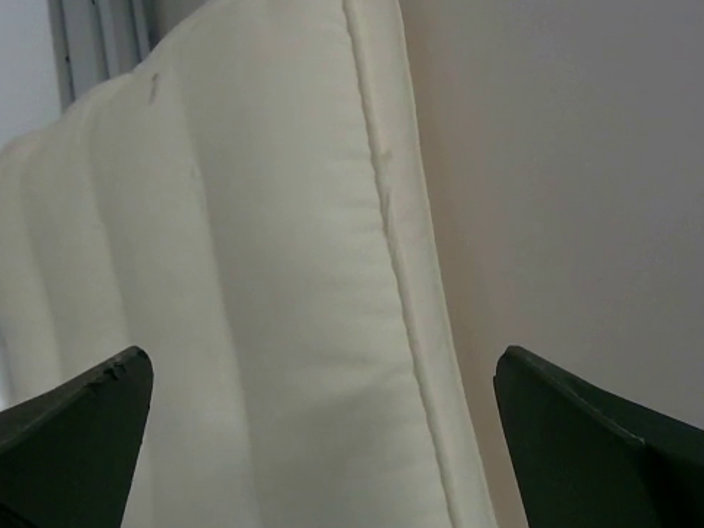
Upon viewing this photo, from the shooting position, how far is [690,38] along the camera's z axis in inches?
6.72

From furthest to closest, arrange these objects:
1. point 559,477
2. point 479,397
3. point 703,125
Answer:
point 479,397, point 703,125, point 559,477

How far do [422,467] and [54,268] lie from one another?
214 millimetres

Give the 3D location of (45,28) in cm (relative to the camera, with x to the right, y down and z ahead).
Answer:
(-23.7, -18.2, 43.2)

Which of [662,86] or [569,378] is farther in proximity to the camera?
[662,86]

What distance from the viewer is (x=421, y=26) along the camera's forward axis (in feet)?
0.828

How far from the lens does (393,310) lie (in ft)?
0.672

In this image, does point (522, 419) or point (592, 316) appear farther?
point (592, 316)

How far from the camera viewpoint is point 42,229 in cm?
29.5

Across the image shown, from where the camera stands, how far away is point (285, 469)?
0.685 ft

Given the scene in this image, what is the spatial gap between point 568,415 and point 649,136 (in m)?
0.114

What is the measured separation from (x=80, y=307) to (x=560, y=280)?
22.3 centimetres

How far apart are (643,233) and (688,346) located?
0.037m

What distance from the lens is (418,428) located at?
0.197m

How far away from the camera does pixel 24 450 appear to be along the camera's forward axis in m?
0.085

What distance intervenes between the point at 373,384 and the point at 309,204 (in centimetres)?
6.9

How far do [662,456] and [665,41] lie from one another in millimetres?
144

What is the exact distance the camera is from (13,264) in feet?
1.019

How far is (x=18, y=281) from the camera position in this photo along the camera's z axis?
31.0cm

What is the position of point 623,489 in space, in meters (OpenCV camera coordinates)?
(0.041, 0.034, 0.087)

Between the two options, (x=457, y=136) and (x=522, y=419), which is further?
(x=457, y=136)

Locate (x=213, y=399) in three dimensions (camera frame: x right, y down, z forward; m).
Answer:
(-0.056, 0.055, 0.229)

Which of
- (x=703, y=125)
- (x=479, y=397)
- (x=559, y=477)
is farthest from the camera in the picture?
(x=479, y=397)
